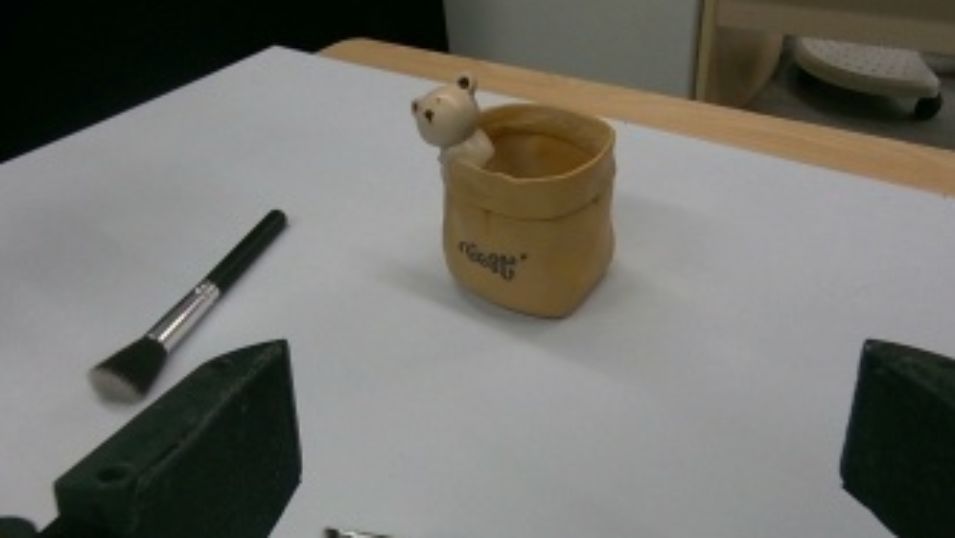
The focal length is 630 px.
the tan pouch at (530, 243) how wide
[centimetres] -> 7.2 centimetres
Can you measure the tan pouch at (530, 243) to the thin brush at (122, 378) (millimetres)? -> 192 millimetres
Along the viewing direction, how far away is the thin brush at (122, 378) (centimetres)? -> 27.8 centimetres
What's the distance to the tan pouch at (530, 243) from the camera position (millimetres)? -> 269 millimetres
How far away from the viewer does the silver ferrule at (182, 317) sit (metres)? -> 0.316 metres
